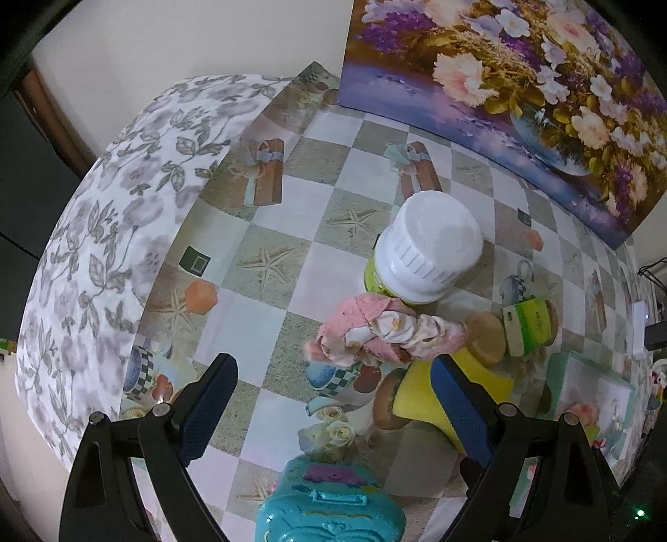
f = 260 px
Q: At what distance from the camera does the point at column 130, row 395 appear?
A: roughly 0.161 m
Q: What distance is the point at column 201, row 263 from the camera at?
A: roughly 0.208 m
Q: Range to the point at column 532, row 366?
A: roughly 0.202 m
